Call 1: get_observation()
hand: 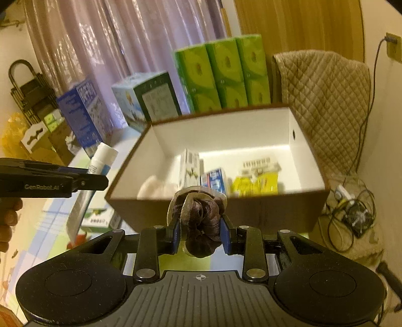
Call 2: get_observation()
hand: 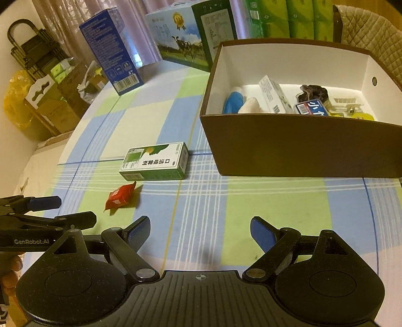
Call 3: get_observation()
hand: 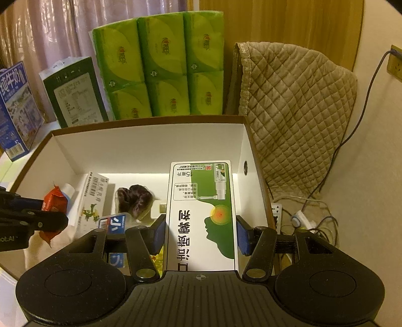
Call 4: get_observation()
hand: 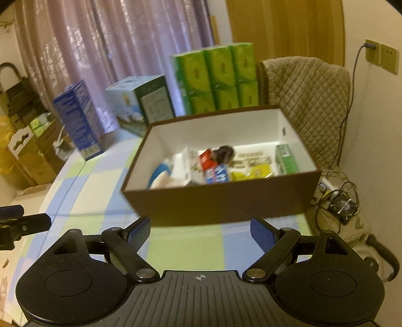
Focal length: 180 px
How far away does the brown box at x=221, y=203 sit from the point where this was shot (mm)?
about 307 mm
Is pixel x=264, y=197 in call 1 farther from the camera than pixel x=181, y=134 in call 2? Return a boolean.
false
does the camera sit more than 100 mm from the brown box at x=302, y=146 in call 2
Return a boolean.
true
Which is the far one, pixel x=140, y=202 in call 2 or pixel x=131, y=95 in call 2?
pixel x=131, y=95 in call 2
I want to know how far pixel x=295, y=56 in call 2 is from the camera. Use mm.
about 290 mm
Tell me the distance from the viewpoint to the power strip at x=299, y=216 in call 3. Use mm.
about 549 mm
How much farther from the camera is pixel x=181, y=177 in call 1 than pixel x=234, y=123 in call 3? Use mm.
140 mm
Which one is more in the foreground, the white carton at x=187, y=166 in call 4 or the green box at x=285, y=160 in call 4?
the green box
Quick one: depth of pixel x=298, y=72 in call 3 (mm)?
about 382 mm
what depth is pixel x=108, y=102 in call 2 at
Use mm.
about 522 mm
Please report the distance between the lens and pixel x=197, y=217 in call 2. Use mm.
about 254 mm
